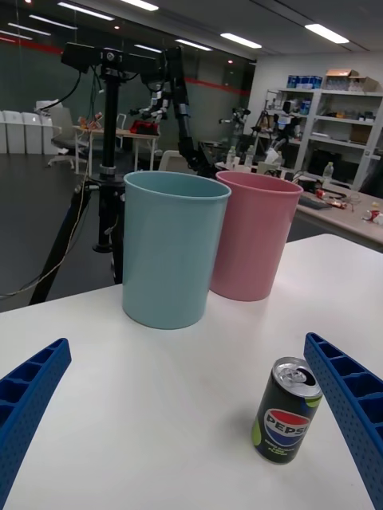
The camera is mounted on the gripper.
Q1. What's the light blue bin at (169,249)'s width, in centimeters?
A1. 14.4 cm

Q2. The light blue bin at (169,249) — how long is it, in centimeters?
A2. 26.9 cm

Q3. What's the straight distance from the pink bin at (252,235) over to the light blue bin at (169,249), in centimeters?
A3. 18.1 cm

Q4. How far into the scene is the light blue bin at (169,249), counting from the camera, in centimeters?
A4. 44.0 cm

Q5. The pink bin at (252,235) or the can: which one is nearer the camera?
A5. the can

